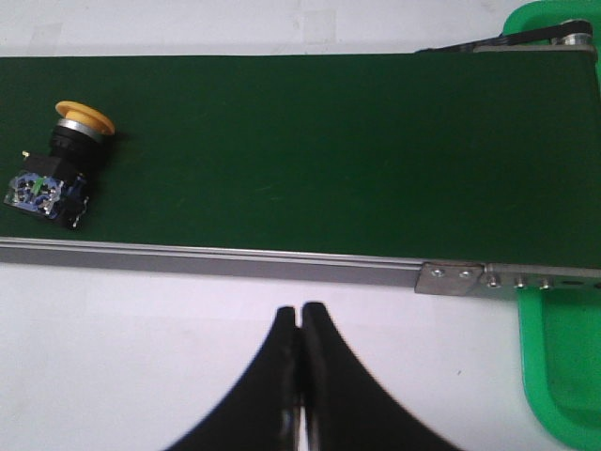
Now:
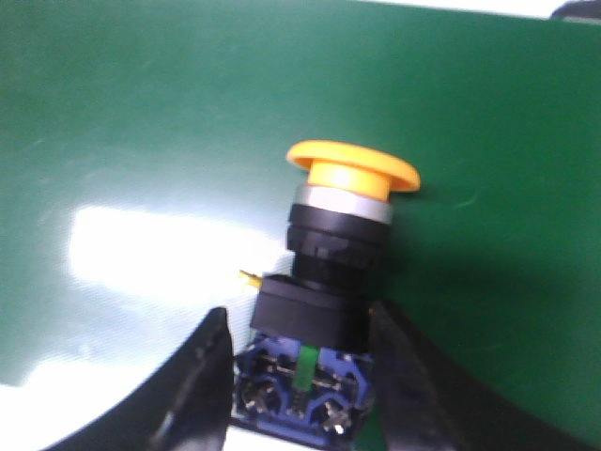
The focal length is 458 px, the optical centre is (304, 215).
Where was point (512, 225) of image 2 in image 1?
[383, 146]
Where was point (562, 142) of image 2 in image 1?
[405, 107]
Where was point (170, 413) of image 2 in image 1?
on the gripper
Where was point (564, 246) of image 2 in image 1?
[410, 152]
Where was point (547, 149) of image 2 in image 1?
[398, 111]
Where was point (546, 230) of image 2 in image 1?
[400, 146]
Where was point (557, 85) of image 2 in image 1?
[400, 83]
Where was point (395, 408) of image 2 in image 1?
on the gripper
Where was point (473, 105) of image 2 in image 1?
[360, 96]
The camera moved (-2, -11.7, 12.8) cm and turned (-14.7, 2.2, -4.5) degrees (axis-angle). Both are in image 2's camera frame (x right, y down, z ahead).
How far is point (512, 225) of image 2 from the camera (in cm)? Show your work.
In image 1: (383, 146)
Lens distortion: small
Corrected for the turn = (383, 146) rotated by (14.7, -2.2, 4.5) degrees = (380, 25)
Shift in y = 25 - 225 = -200 px
Pixels from centre = 25 - 215 = -190 px
Depth = (focal length * move down - pixels from centre * move ahead) / shift = (458 * (-11.7) - (-190) * 12.8) / (-200) = (-5358.6 - (-2432)) / (-200) = -2926.6 / (-200) = 14.6 cm
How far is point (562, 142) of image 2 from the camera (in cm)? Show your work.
In image 1: (405, 107)
Lens distortion: small
Corrected for the turn = (405, 107) rotated by (14.7, -2.2, 4.5) degrees = (409, -18)
Shift in y = -18 - 142 = -160 px
Pixels from centre = -18 - 215 = -233 px
Depth = (focal length * move down - pixels from centre * move ahead) / shift = (458 * (-11.7) - (-233) * 12.8) / (-160) = (-5358.6 - (-2982.4)) / (-160) = -2376.2 / (-160) = 14.9 cm
